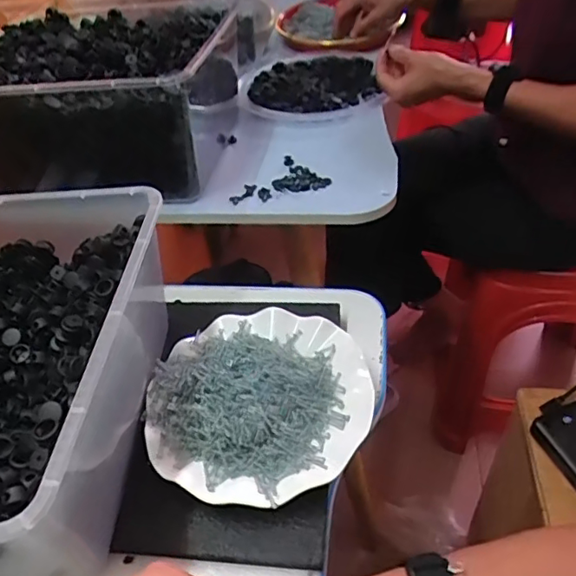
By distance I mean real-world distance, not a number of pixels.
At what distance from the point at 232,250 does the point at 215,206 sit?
792 millimetres

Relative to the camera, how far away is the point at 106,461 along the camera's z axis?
0.42 m

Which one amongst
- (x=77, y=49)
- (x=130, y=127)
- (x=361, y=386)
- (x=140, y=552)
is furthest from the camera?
(x=77, y=49)

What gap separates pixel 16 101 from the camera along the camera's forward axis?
55.6 cm

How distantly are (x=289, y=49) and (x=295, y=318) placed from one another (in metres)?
0.64

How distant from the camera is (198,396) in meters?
0.45

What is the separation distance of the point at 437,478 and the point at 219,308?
744 mm

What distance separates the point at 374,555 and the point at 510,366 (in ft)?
1.77

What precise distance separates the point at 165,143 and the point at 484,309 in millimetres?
595

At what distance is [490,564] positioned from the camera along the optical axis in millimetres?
346

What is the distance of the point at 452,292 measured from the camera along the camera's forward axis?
1.08m

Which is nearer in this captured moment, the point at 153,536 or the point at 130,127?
the point at 153,536

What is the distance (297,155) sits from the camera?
0.68 meters

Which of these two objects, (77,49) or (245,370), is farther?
(77,49)

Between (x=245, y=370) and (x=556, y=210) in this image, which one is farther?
(x=556, y=210)

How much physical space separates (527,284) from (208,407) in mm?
614

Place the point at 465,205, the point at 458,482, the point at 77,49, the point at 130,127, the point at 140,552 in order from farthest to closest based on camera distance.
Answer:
the point at 458,482, the point at 465,205, the point at 77,49, the point at 130,127, the point at 140,552

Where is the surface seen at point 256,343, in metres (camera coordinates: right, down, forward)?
(-0.029, 0.051, 0.505)

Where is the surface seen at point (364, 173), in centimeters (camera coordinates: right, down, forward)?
(8.8, -13.2, 63.3)

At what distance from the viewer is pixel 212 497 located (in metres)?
0.40

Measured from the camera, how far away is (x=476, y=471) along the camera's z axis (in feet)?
3.67

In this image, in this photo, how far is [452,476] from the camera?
1115mm

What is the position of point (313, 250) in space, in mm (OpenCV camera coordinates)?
(41, -60, 883)
